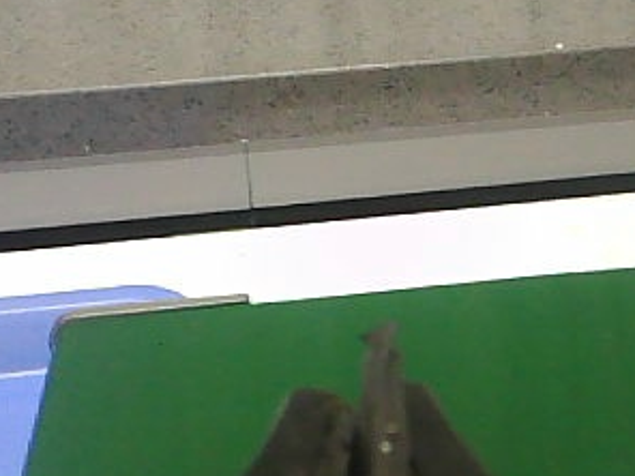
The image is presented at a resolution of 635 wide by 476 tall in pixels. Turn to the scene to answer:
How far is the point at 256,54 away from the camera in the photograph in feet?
1.897

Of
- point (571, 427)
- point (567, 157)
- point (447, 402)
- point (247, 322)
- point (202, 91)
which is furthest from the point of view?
point (567, 157)

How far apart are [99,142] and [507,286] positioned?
0.252m

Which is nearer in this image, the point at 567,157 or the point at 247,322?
the point at 247,322

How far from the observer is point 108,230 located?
1.989 ft

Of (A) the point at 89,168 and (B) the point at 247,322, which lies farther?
(A) the point at 89,168

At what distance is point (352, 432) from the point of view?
0.368ft

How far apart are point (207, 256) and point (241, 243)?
0.022 m

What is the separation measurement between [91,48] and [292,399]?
20.54 inches

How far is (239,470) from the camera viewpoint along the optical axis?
0.358 m

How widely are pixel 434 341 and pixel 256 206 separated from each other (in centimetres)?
22.7

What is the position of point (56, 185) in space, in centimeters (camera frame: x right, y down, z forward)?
(-14.4, -2.9, 58.7)

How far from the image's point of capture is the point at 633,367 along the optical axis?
37.7cm

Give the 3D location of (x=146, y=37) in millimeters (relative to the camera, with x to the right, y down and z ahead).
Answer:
(-99, -116, 612)

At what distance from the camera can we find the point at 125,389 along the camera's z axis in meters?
0.389

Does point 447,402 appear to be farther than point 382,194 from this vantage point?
No

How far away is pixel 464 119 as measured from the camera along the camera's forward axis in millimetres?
573

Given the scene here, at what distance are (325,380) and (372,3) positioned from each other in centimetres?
31.4

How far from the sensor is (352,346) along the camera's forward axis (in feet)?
1.331

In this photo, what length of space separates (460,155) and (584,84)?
78 millimetres

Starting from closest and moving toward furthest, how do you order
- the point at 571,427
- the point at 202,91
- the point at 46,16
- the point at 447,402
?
the point at 571,427, the point at 447,402, the point at 202,91, the point at 46,16

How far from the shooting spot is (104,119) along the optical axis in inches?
22.13

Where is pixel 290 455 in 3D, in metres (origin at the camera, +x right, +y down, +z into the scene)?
(-0.002, 0.020, 0.100)
